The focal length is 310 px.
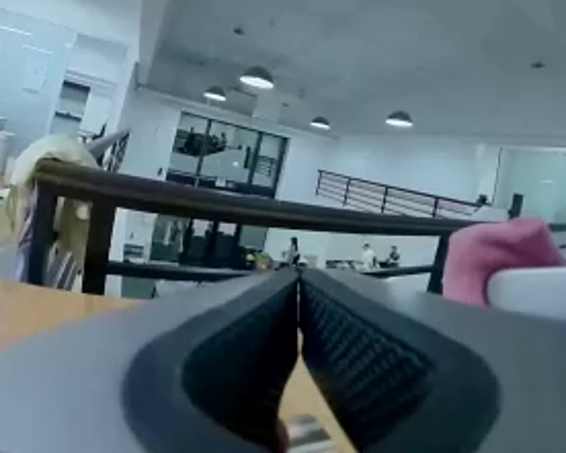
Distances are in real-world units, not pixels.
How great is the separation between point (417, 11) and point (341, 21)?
3.652 ft

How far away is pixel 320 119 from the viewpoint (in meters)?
6.88

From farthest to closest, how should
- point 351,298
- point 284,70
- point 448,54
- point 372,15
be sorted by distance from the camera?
point 284,70 > point 448,54 > point 372,15 > point 351,298

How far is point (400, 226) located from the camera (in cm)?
117.9

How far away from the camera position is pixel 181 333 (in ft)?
0.26

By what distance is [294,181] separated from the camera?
728.6 cm

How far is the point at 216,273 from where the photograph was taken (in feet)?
3.06

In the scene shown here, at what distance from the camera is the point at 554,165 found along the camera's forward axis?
13.385 ft

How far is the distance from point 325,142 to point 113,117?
4789 mm

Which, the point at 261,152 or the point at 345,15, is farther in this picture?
the point at 261,152

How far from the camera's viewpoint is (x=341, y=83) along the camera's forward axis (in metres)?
5.75

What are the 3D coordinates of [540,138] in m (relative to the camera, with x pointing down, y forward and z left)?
(-1.106, 3.993, -4.174)

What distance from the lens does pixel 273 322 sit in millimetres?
104

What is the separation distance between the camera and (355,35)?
391.6cm

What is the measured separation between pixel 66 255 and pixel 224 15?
4.60 meters

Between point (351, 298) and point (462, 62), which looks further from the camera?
point (462, 62)

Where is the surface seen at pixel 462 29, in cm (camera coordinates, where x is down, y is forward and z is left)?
(-244.5, 313.7, -245.4)

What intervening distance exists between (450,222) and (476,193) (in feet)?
15.84

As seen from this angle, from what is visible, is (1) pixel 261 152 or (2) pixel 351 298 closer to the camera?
(2) pixel 351 298

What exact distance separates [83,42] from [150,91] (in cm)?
202.7

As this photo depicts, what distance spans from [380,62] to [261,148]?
3438mm

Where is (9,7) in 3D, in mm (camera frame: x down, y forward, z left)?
(-2823, 2887, 4207)

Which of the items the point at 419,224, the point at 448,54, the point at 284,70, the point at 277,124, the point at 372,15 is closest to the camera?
the point at 419,224
